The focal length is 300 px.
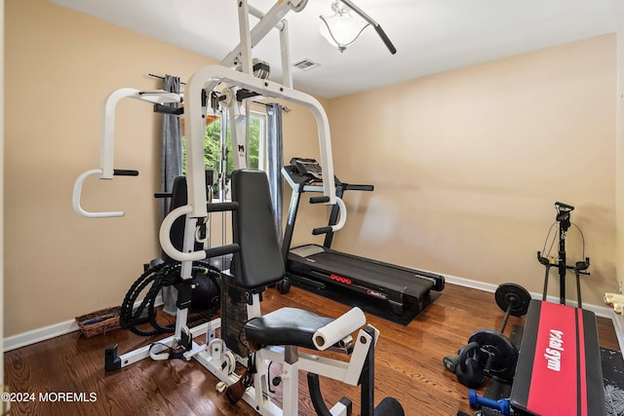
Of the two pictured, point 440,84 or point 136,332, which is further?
point 440,84

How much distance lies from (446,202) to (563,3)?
1988 mm

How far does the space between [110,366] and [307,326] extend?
1.53 meters

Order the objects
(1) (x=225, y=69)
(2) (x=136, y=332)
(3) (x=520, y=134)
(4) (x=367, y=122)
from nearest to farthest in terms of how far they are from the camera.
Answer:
(1) (x=225, y=69) → (2) (x=136, y=332) → (3) (x=520, y=134) → (4) (x=367, y=122)

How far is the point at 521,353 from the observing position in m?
1.58

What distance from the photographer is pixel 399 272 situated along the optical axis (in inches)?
125

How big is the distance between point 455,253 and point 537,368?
215 centimetres

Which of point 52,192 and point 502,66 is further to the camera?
point 502,66

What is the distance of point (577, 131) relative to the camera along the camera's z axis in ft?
9.07

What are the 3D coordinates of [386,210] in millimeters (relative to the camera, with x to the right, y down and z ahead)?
(1008, 40, 4059)

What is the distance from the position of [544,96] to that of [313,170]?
242cm

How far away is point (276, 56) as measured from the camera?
10.4 ft

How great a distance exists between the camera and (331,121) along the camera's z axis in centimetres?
466

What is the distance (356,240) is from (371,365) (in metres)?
3.29

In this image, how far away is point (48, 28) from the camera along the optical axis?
88.2 inches

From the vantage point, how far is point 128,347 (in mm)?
2205

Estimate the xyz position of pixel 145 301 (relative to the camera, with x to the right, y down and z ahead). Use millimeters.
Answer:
(-1035, 583, 1870)

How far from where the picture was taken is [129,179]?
267 cm

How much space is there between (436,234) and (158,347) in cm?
308

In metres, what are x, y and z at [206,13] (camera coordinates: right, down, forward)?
(-0.83, -1.54, 2.37)

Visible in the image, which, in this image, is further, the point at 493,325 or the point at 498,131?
the point at 498,131

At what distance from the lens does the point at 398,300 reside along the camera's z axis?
2.62m

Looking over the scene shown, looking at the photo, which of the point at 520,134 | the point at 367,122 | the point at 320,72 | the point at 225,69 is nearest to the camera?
the point at 225,69
